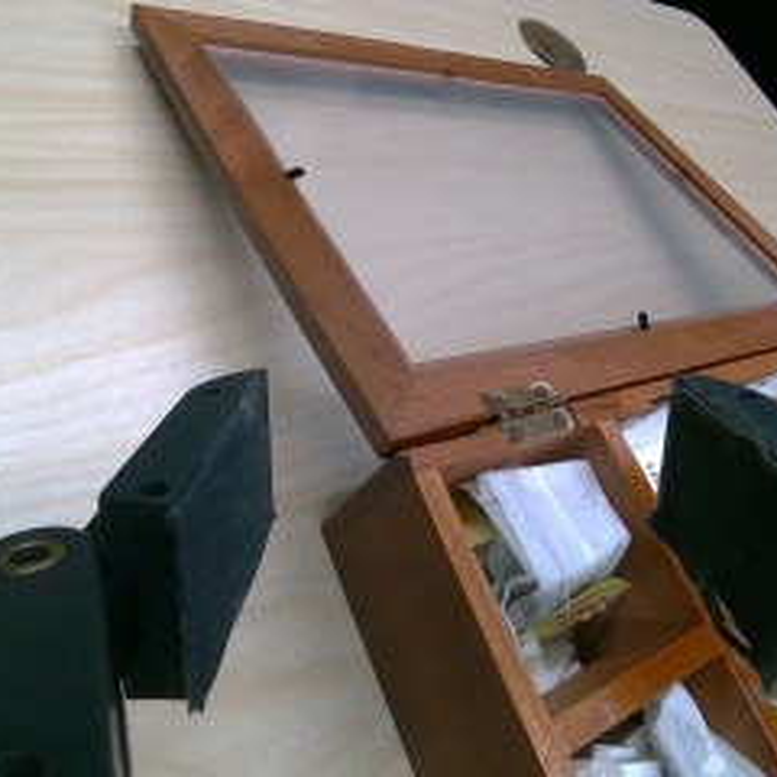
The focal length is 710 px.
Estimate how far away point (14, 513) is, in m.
0.159
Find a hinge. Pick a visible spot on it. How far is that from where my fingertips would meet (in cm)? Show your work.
Where the fingertips would meet: at (470, 435), depth ≈ 11.4 cm
Hinge: at (532, 412), depth ≈ 18.1 cm
Ahead = object depth - fingertip depth = 18.1 - 11.4 = 6.7 cm
Right of the fingertips ≈ 2.2 cm
Down from the fingertips ≈ -0.1 cm
Total distance = √(ahead² + right² + down²) = √(6.7² + 2.2² + (-0.1)²) = 7.1 cm
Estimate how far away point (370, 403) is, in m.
0.163
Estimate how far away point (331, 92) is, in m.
0.275
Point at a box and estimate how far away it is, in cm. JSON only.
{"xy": [454, 186], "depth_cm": 28.3}
